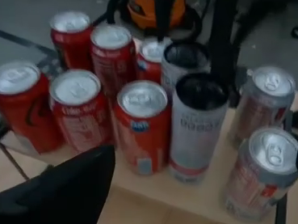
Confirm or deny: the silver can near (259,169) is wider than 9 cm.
no
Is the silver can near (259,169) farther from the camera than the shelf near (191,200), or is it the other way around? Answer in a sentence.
Measured from the camera, the farther of the silver can near (259,169) and the shelf near (191,200) is the shelf.
